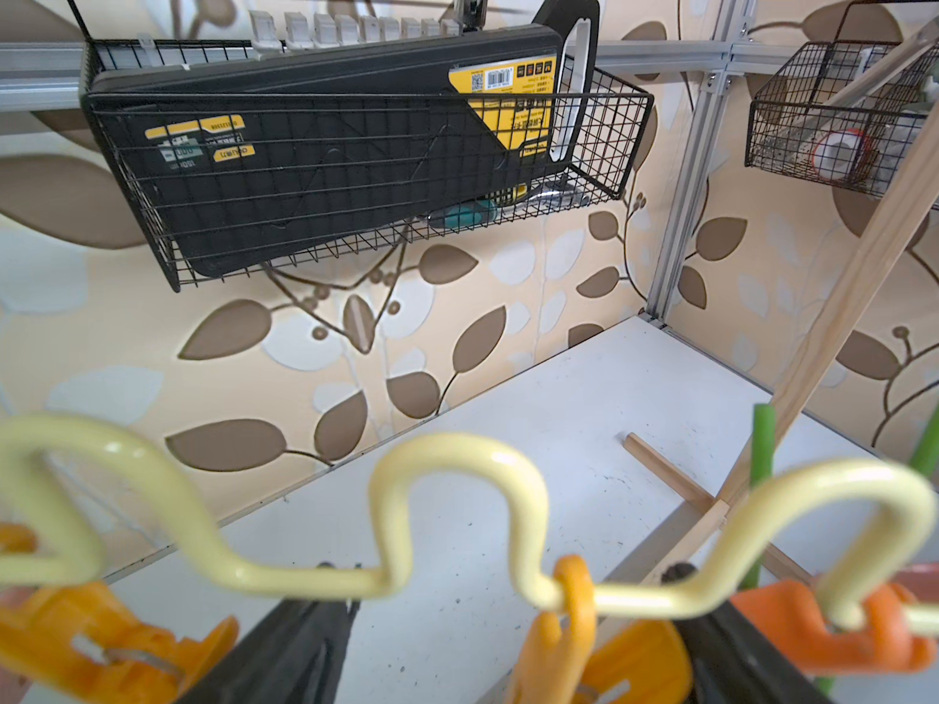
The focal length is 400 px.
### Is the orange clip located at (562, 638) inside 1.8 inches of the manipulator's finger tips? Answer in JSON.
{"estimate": true}

